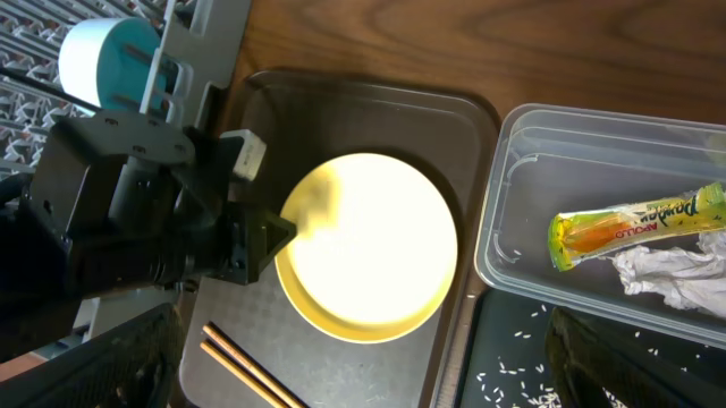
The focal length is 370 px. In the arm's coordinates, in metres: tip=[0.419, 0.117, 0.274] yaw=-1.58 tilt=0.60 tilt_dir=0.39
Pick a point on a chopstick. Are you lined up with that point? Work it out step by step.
Chopstick: pixel (230, 349)
Spot straight below the gripper: (435, 271)
Error right in the image ~ -0.227 m
Error up in the image ~ -0.092 m
Image right, in the arm's axes = (cos(yaw), sin(yaw)) = (cos(-1.58), sin(-1.58)) = (-0.009, -1.000)
Image up, in the arm's axes = (-sin(yaw), cos(yaw)) = (1.000, -0.009)
Move = error right * image right + error up * image up = -0.227 * (-0.009, -1.000) + (-0.092) * (1.000, -0.009) = (-0.090, 0.228) m
Target = tip + move = (0.419, 0.117) + (-0.090, 0.228) = (0.329, 0.345) m
Length of the move = sqrt((-0.090)**2 + 0.228**2) = 0.245 m
Lined up (within 0.02 m)? 0.245 >= 0.02, so no
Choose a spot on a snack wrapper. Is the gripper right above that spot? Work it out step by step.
Snack wrapper: pixel (588, 232)
Spot straight below the gripper: (435, 271)
Error right in the image ~ 0.129 m
Error up in the image ~ 0.036 m
Image right, in the arm's axes = (cos(yaw), sin(yaw)) = (cos(-1.58), sin(-1.58)) = (-0.009, -1.000)
Image up, in the arm's axes = (-sin(yaw), cos(yaw)) = (1.000, -0.009)
Move = error right * image right + error up * image up = 0.129 * (-0.009, -1.000) + 0.036 * (1.000, -0.009) = (0.035, -0.129) m
Target = tip + move = (0.419, 0.117) + (0.035, -0.129) = (0.454, -0.012) m
Length of the move = sqrt(0.035**2 + (-0.129)**2) = 0.134 m
Lined up (within 0.02 m)? 0.134 >= 0.02, so no
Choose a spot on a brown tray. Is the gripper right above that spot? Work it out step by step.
Brown tray: pixel (321, 118)
Spot straight below the gripper: (435, 271)
Error right in the image ~ -0.122 m
Error up in the image ~ 0.166 m
Image right, in the arm's axes = (cos(yaw), sin(yaw)) = (cos(-1.58), sin(-1.58)) = (-0.009, -1.000)
Image up, in the arm's axes = (-sin(yaw), cos(yaw)) = (1.000, -0.009)
Move = error right * image right + error up * image up = -0.122 * (-0.009, -1.000) + 0.166 * (1.000, -0.009) = (0.167, 0.121) m
Target = tip + move = (0.419, 0.117) + (0.167, 0.121) = (0.586, 0.238) m
Length of the move = sqrt(0.167**2 + 0.121**2) = 0.206 m
Lined up (within 0.02 m)? 0.206 >= 0.02, so no
